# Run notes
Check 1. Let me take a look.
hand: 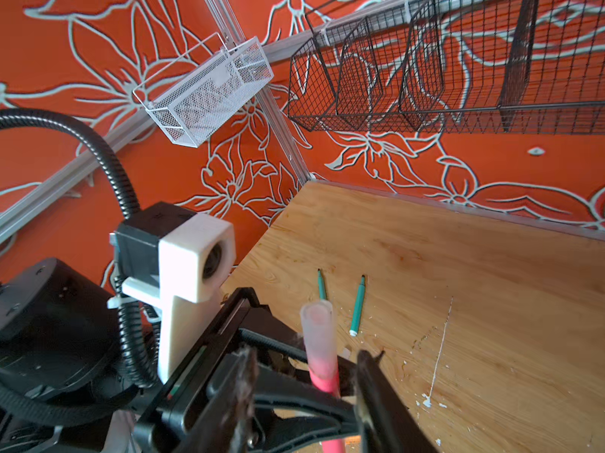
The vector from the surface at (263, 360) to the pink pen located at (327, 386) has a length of 0.053 m.
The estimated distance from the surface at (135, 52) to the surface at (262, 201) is 0.465 m.
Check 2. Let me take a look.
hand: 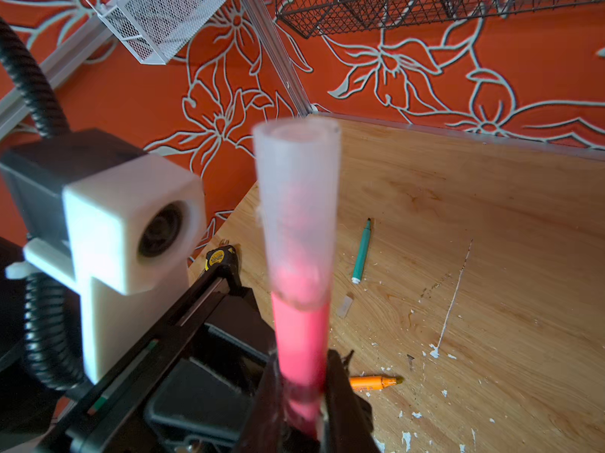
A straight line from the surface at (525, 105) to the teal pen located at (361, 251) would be 0.356 m long.
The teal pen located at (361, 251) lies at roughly 0.468 m from the camera.
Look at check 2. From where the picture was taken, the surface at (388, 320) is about 0.402 m away.
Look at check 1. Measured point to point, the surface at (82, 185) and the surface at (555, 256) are 0.898 m apart.
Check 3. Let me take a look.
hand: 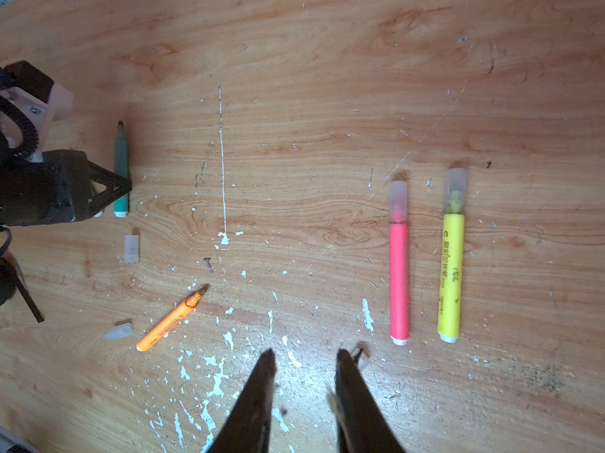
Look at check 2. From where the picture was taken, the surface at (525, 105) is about 0.416 m away.
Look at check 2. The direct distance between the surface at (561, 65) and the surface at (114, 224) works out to 0.543 m.
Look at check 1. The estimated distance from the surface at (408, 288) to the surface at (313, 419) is 0.422 m.
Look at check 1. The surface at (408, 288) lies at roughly 0.509 m from the camera.
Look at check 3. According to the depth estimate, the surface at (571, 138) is 0.191 m from the camera.
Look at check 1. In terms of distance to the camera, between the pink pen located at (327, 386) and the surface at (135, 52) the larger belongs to the surface at (135, 52).
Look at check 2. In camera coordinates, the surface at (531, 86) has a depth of 0.389 m.
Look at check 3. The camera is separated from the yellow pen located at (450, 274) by 0.206 m.
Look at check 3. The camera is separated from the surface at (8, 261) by 0.450 m.
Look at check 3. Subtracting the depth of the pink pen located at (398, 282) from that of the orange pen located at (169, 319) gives 0.085 m.
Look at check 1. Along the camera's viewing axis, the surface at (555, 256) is 0.434 m out.
